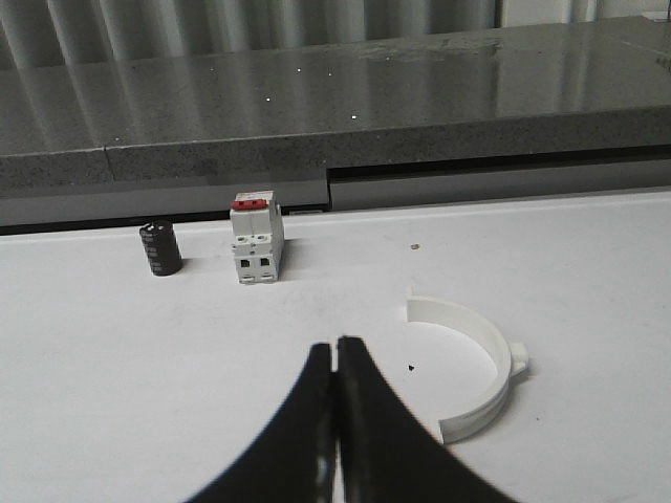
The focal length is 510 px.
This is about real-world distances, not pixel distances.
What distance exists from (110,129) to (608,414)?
55.8 centimetres

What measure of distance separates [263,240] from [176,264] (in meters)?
0.105

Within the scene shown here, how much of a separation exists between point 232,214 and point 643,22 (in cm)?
87.8

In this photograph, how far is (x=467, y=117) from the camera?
0.531m

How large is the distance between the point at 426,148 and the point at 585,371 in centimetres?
26.9

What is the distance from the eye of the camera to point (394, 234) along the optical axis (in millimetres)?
530

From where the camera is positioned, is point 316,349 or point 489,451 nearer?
point 316,349

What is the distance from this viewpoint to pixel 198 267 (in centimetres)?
50.8

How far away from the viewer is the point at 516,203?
0.564 metres

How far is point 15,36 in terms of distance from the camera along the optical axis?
0.986m

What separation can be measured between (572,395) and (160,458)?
0.258 meters

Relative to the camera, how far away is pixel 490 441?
30.4 centimetres

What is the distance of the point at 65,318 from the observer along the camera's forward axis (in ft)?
1.489

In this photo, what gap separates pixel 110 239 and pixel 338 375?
543 mm

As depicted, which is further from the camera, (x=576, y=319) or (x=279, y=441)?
(x=576, y=319)

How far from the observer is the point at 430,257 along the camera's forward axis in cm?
48.6

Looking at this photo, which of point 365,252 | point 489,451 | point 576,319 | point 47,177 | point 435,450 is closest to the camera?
point 435,450

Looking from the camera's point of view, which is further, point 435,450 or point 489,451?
point 489,451

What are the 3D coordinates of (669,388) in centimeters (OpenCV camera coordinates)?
(21.2, 9.3, 32.6)

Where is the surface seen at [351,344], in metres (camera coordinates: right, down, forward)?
(0.004, 0.023, 0.112)

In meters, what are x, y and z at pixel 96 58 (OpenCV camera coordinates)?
(-0.464, -0.358, 1.028)

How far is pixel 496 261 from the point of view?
469 millimetres

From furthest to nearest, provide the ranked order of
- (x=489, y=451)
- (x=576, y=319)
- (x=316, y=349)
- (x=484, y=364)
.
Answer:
(x=576, y=319)
(x=484, y=364)
(x=489, y=451)
(x=316, y=349)
